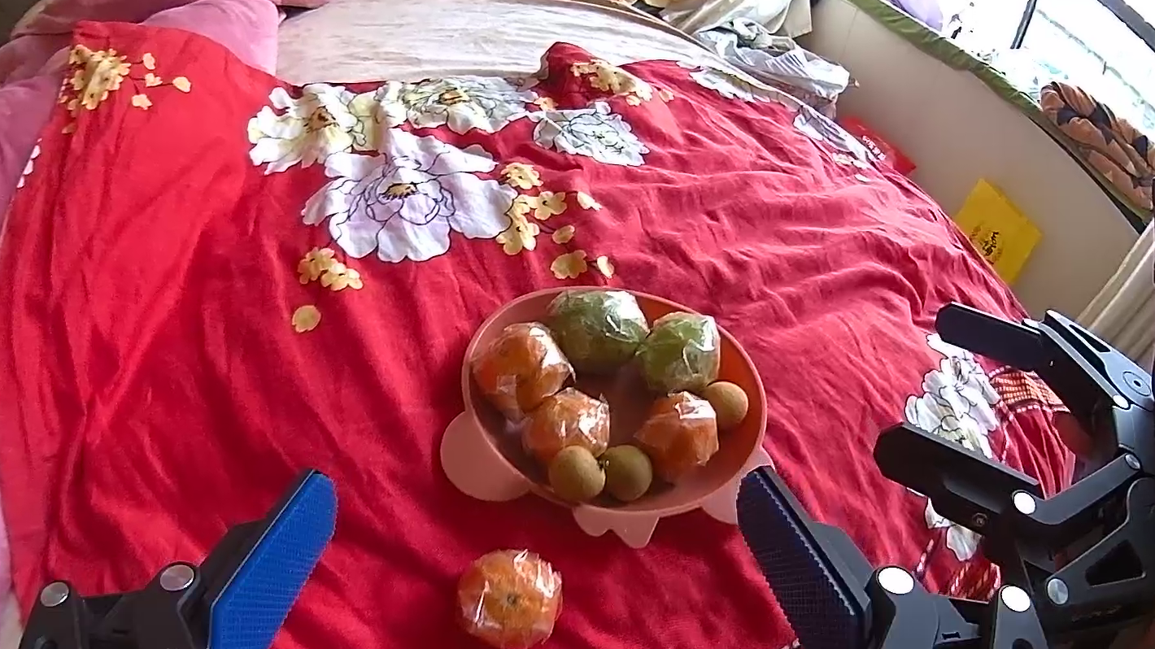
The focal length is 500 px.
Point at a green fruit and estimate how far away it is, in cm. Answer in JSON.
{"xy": [577, 477], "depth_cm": 19.9}
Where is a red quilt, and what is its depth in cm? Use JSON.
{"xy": [247, 279], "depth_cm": 27.0}
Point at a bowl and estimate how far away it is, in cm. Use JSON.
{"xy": [486, 463], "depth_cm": 21.5}
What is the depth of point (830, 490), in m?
0.22
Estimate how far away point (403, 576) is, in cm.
18.8
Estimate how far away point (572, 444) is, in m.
0.21
